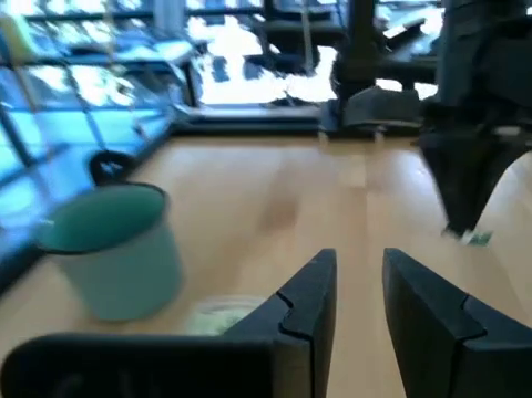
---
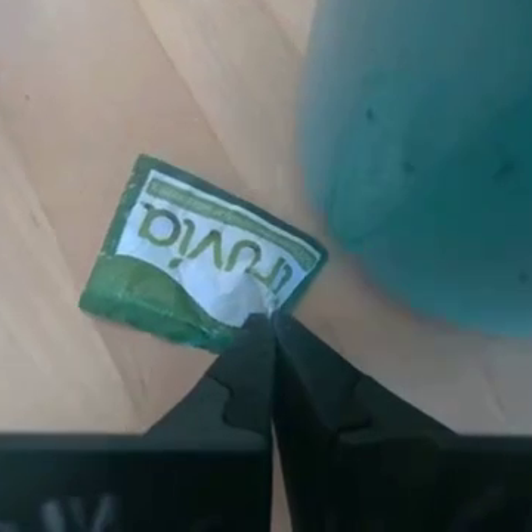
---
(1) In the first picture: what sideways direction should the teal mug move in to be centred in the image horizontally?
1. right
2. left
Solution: 1
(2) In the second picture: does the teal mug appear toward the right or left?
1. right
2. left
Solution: 1
